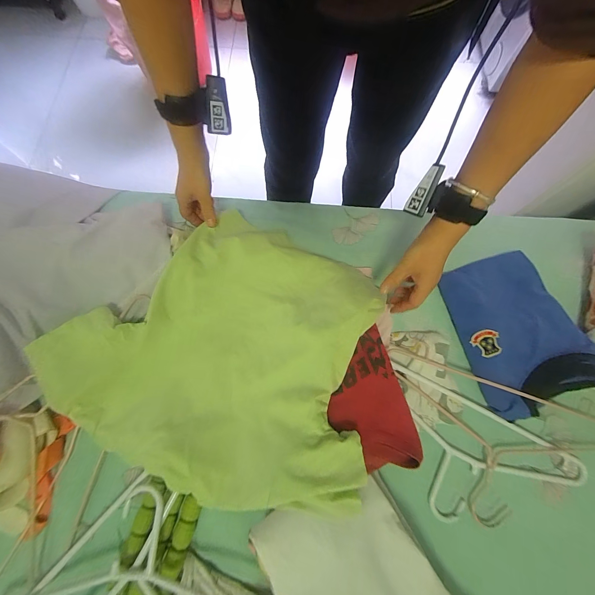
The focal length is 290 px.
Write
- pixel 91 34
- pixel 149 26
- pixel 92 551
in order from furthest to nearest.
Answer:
pixel 91 34 > pixel 92 551 > pixel 149 26

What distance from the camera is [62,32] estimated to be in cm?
130.4

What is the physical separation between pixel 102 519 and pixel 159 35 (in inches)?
24.83

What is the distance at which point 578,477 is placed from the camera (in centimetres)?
46.4

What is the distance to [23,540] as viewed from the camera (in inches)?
16.18

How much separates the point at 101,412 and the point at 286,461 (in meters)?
0.293

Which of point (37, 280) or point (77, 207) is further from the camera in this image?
point (77, 207)

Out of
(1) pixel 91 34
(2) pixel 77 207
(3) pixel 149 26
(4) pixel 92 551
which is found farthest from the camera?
(1) pixel 91 34

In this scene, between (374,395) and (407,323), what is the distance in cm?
15.5

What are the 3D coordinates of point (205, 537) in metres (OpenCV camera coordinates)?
(-0.136, 0.352, 0.423)

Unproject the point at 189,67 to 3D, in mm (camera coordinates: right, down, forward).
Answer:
(-142, -301, 378)

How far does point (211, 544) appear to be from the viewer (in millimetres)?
422

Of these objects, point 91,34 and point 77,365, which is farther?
point 91,34

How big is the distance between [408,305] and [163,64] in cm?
46.2

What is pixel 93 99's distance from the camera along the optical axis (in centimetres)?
136.1

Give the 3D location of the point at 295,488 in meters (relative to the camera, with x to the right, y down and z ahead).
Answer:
(-0.003, 0.249, 0.376)

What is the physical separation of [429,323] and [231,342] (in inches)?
13.83

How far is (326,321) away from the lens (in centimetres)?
45.3

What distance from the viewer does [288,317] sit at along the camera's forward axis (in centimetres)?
48.2

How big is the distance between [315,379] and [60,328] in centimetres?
38.3

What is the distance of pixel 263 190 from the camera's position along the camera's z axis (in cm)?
107.8

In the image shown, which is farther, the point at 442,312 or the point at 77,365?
the point at 442,312

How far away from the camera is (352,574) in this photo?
1.205 feet
